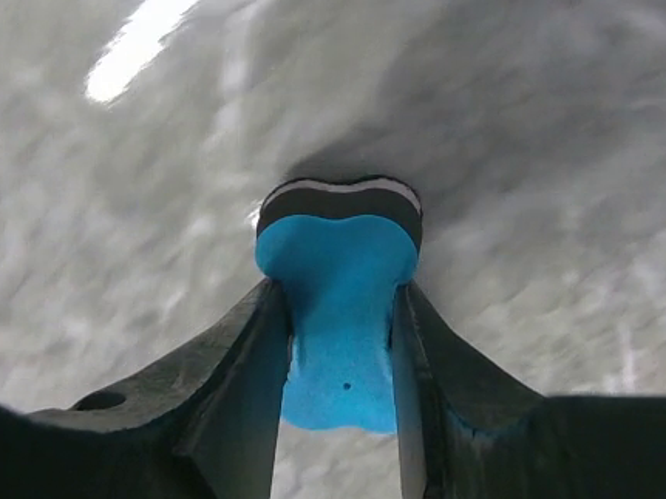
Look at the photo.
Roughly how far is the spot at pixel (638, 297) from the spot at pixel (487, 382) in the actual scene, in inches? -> 3.8 in
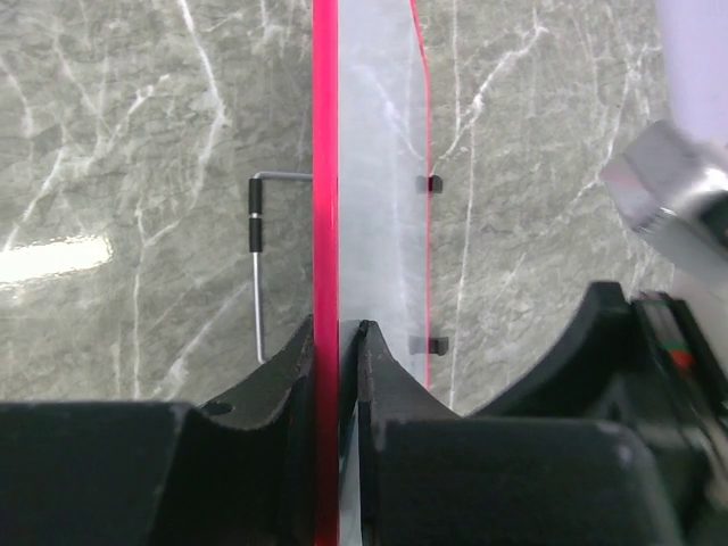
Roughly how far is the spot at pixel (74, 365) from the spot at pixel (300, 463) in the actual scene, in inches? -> 10.9 in
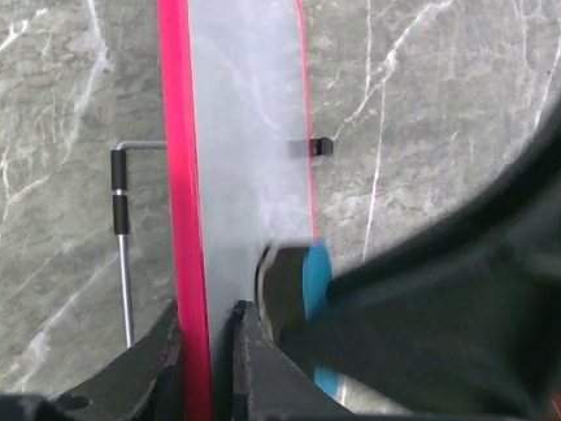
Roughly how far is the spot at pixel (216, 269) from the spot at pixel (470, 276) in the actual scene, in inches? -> 2.8 in
